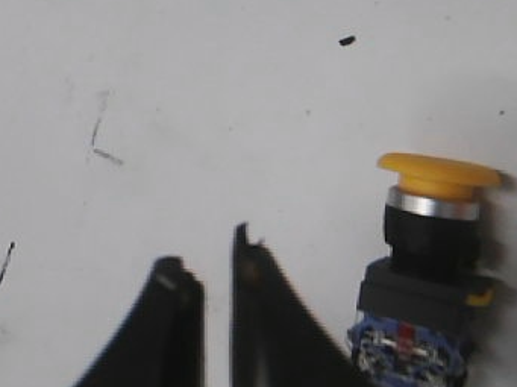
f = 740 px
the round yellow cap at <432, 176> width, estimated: 1.3 centimeters
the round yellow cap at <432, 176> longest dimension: 3.1 centimeters
